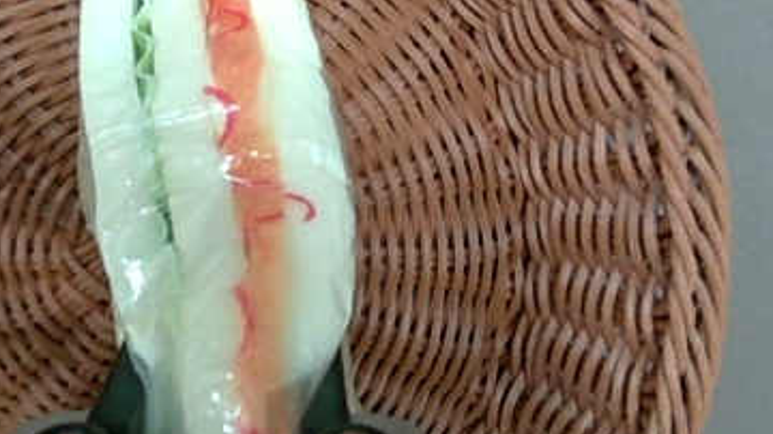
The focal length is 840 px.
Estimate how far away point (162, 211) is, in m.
0.145
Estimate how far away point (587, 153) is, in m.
0.218
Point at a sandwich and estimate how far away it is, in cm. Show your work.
Pixel: (213, 233)
Edge pixels: (105, 268), (356, 246)
Apparent size = sqrt((356 - 105)**2 + (268 - 246)**2) = 252 px
Real size ~ 4.3 cm
Depth = focal length * real size / apparent size = 840 * 4.3 / 252 = 14.3 cm
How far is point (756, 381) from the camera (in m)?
0.267
